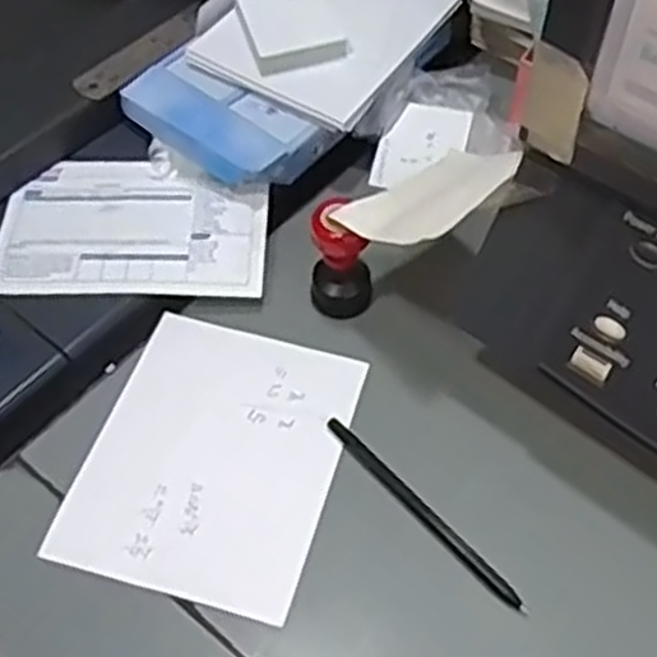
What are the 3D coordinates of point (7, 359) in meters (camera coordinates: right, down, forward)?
(-0.179, 0.015, 0.544)

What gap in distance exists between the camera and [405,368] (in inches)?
21.70

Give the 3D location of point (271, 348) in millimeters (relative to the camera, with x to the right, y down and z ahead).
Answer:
(-33, 10, 555)

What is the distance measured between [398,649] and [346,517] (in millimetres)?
67

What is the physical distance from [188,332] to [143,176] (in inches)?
4.66

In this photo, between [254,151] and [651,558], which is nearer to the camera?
[651,558]

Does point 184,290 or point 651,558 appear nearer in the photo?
point 651,558

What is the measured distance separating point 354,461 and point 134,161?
253mm

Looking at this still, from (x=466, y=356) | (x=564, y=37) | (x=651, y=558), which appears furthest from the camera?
(x=466, y=356)

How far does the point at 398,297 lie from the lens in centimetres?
58.5

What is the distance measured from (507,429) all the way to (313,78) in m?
0.262

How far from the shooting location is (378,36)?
0.625 meters

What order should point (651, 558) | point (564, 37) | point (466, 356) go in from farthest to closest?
point (466, 356) → point (651, 558) → point (564, 37)

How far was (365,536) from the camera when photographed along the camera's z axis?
485 millimetres

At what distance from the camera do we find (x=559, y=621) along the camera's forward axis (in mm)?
469

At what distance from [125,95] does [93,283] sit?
141 mm

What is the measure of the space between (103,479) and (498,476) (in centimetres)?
20.8

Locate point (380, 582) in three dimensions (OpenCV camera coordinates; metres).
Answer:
(0.027, 0.122, 0.473)

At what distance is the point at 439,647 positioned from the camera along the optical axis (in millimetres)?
464

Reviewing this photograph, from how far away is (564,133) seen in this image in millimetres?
404

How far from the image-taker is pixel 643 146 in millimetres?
386

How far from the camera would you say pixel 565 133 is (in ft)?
1.325

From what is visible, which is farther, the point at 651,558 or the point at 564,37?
the point at 651,558
